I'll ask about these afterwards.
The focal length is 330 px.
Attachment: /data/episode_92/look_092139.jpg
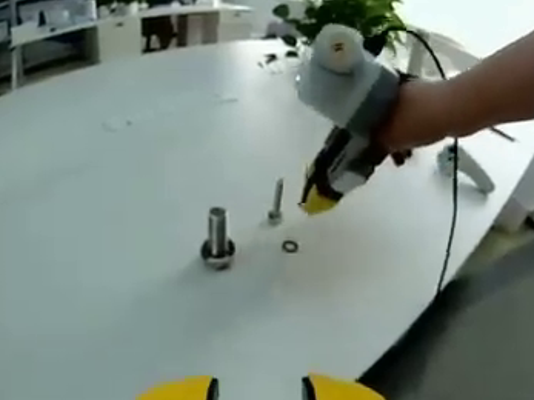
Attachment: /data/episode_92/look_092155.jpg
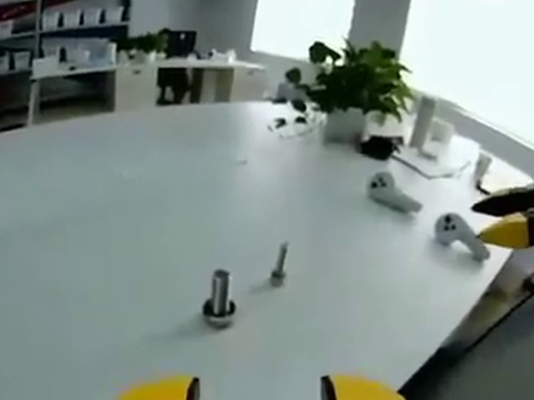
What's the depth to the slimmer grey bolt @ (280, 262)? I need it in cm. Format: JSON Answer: {"estimate_cm": 41}
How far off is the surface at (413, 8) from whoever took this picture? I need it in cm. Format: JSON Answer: {"estimate_cm": 241}
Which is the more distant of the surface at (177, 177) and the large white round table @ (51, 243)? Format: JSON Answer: {"estimate": "surface at (177, 177)"}
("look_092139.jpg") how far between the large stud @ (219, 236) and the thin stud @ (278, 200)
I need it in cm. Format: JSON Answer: {"estimate_cm": 10}
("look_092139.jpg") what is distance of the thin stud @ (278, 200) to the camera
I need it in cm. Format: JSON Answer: {"estimate_cm": 40}
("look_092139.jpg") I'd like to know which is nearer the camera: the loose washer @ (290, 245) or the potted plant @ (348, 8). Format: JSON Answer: {"estimate": "loose washer"}
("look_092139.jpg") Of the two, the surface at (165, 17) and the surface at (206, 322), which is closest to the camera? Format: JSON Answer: {"estimate": "surface at (206, 322)"}
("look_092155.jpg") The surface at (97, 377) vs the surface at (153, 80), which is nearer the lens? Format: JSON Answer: {"estimate": "surface at (97, 377)"}
